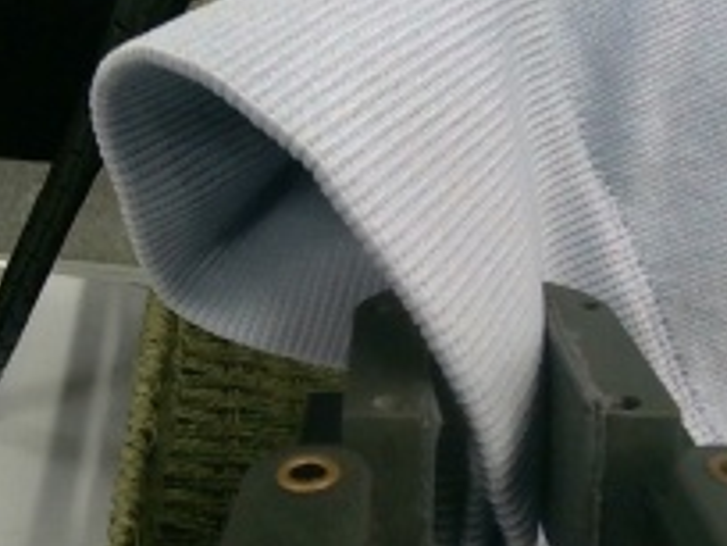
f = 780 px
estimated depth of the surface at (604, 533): 0.077 metres.
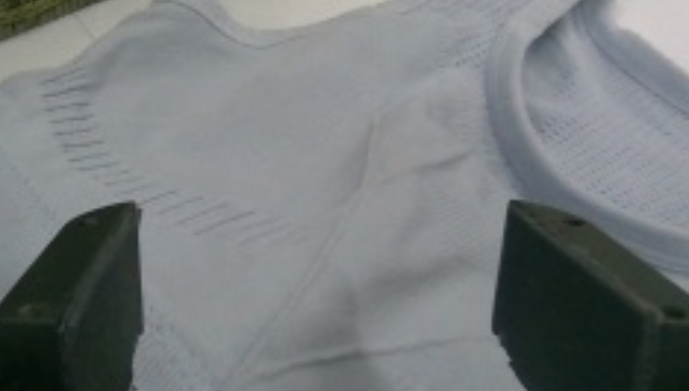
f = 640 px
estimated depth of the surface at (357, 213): 0.222 metres.
